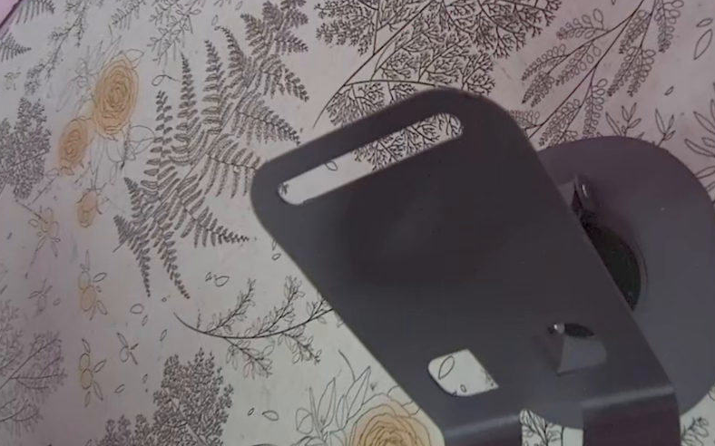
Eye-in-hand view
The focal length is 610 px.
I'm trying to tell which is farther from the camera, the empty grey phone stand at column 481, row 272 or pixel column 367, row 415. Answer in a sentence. Between the empty grey phone stand at column 481, row 272 and pixel column 367, row 415, the more distant from the lens is pixel column 367, row 415.
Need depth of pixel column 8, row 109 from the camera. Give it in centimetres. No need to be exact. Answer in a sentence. The z-distance from the camera to pixel column 8, row 109 is 43 centimetres.
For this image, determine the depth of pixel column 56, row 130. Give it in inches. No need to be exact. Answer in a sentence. The camera is separated from pixel column 56, row 130 by 16 inches.
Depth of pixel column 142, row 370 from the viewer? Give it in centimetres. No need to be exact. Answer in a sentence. From where the picture was taken, pixel column 142, row 370 is about 33 centimetres away.
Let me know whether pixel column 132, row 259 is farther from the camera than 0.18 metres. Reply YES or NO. YES
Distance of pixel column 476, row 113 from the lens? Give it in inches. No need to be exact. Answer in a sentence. The z-distance from the camera to pixel column 476, row 113 is 4 inches.
